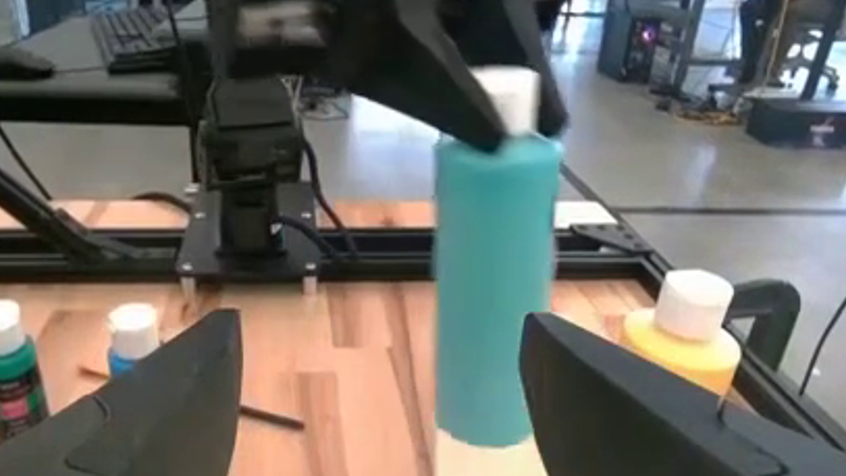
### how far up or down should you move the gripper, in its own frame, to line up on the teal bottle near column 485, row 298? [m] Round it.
It's 0.05 meters down.

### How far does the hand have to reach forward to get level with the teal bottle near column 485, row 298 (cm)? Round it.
About 15 centimeters, forward only.

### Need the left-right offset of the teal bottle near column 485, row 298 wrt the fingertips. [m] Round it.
Should be 0.05 meters right.

